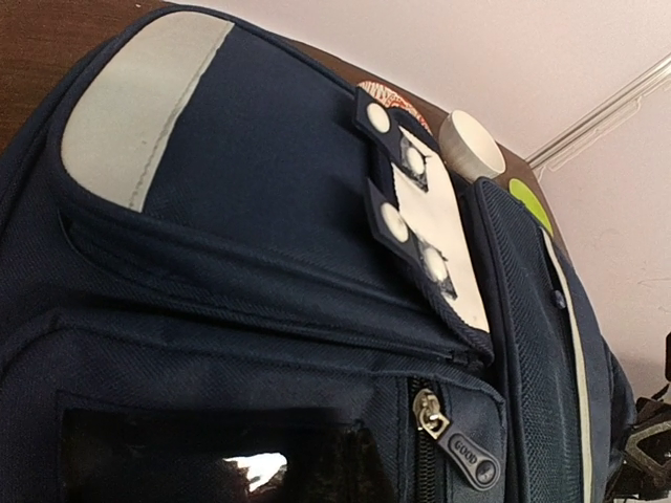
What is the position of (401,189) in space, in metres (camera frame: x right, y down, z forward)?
(0.024, -0.031, 0.146)

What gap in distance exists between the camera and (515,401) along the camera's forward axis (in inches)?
5.32

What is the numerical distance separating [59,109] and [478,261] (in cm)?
18.6

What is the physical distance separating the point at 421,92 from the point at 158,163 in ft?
2.106

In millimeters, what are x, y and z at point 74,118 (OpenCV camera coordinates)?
(-70, -37, 68)

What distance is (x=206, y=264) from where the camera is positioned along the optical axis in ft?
0.266

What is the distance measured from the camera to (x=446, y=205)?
176 mm

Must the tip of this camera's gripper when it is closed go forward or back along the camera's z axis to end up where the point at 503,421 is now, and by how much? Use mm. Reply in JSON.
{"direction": "forward", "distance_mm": 33}

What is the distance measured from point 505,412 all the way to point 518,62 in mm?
674

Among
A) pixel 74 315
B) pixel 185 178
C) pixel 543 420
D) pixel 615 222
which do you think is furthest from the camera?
pixel 615 222

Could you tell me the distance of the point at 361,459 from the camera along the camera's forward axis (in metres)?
0.075

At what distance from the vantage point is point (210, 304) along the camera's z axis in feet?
0.273

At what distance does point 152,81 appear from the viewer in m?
0.088

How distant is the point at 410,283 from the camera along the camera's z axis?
0.124 m

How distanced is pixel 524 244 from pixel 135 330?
0.707ft

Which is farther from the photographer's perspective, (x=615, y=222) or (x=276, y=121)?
(x=615, y=222)

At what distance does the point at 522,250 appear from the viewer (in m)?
0.201

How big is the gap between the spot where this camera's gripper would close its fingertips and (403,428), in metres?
0.020

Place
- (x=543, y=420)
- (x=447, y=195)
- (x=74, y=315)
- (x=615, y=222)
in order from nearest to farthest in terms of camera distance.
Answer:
(x=74, y=315) < (x=543, y=420) < (x=447, y=195) < (x=615, y=222)

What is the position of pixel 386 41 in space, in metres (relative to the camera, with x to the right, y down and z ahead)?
(0.069, -0.362, 0.501)

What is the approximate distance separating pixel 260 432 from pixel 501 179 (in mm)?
678

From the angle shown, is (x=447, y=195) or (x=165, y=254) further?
(x=447, y=195)

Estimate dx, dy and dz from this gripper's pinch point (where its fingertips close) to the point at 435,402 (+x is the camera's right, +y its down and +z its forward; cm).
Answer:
(3.0, -0.5, 1.7)

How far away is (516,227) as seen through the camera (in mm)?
209

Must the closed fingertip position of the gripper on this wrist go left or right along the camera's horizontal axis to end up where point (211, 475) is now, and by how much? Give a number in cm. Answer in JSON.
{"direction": "left", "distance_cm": 3.4}

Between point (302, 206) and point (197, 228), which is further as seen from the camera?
point (302, 206)
